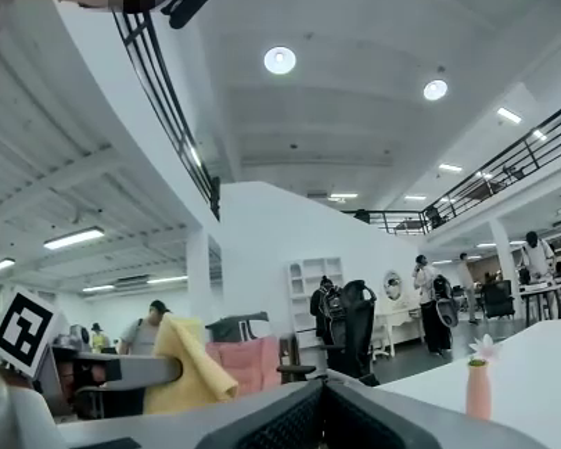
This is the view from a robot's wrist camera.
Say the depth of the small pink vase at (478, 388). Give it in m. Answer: approximately 0.196 metres
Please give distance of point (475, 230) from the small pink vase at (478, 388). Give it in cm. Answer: approximately 570.8 centimetres
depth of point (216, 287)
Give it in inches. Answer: approximately 190.2 inches
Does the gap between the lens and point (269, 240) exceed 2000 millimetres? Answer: yes
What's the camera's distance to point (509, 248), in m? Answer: approximately 2.795 metres
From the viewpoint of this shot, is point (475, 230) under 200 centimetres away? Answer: no
